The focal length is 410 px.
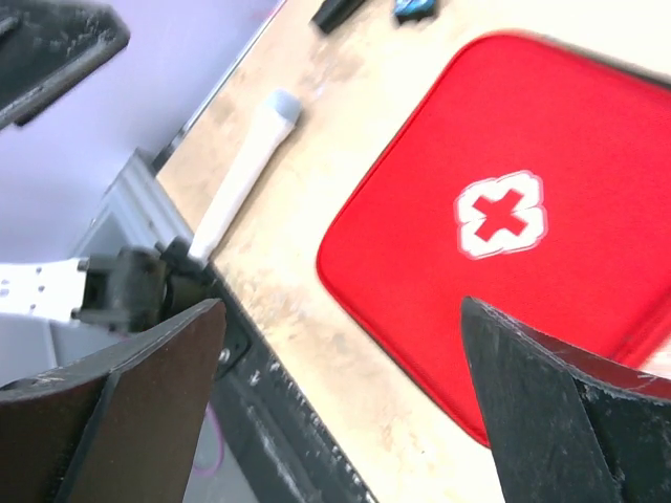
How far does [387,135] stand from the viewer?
1.487 feet

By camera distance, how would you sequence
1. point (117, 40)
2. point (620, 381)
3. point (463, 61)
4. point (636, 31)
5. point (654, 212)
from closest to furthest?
point (620, 381) → point (117, 40) → point (654, 212) → point (463, 61) → point (636, 31)

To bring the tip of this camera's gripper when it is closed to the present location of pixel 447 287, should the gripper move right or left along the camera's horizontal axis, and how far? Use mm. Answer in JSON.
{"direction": "right", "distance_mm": 73}

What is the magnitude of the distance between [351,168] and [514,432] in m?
0.392

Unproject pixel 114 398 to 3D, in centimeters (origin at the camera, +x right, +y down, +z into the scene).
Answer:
(-4.5, 2.7, 7.9)

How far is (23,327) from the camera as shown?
0.634 metres

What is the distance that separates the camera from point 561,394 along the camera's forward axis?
0.081 m

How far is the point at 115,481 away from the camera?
0.265ft

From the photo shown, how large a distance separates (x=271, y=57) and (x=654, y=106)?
1.520ft

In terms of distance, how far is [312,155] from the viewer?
0.495 metres

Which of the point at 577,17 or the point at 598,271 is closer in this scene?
the point at 598,271

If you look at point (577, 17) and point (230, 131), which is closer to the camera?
point (577, 17)

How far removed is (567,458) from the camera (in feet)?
0.259

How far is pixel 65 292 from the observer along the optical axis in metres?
0.383

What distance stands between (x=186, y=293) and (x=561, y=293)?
38.7 cm

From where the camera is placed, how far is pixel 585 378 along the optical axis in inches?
3.04

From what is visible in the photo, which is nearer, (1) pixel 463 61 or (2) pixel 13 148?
(1) pixel 463 61

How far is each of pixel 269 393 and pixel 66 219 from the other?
46.9cm

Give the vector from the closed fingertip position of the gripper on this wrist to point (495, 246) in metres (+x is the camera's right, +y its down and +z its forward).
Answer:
(0.103, -0.025, 0.126)

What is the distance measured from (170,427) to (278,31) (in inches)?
22.96

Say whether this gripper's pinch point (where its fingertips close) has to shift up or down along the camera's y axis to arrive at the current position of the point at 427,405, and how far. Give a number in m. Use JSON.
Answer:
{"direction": "down", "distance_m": 0.118}

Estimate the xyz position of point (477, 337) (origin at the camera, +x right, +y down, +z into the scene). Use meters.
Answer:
(0.043, 0.026, 0.132)

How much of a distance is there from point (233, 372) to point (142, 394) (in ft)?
1.361

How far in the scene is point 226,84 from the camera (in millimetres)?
591

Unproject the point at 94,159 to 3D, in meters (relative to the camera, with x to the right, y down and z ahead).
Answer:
(-0.380, -0.150, 0.623)

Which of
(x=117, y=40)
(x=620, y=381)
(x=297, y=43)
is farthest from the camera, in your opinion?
(x=297, y=43)

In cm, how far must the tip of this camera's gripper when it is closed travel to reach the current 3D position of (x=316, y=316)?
30.7
